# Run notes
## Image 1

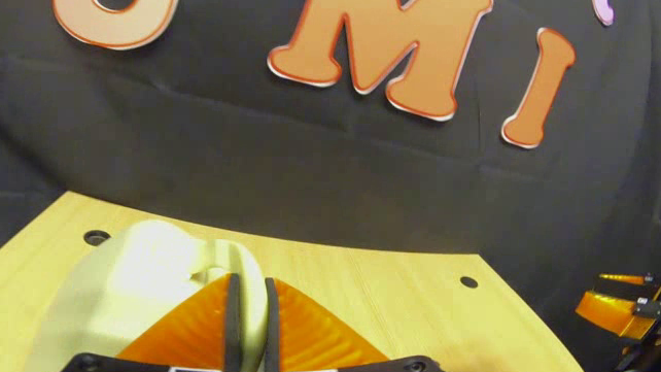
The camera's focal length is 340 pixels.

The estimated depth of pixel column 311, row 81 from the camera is 21.5 in.
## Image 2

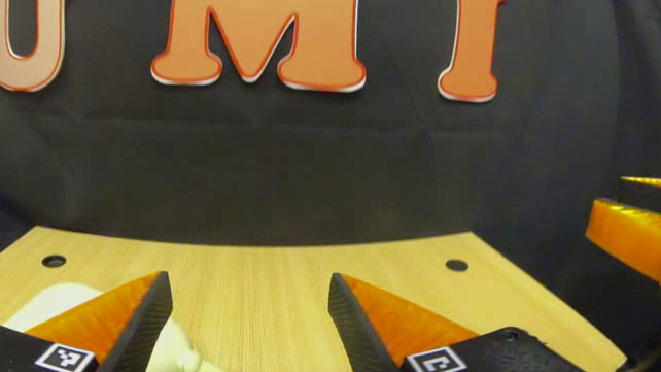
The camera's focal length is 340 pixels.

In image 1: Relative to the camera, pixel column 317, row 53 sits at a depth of 20.4 in.
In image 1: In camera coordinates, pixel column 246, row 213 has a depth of 27.8 in.
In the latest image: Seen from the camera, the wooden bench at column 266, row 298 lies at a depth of 22.7 in.
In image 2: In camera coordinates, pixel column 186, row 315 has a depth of 19.3 in.
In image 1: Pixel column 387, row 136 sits 25.0 in from the camera.
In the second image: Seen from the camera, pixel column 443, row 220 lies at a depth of 30.8 in.
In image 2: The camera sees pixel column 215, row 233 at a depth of 26.7 in.
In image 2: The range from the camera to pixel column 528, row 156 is 29.8 in.
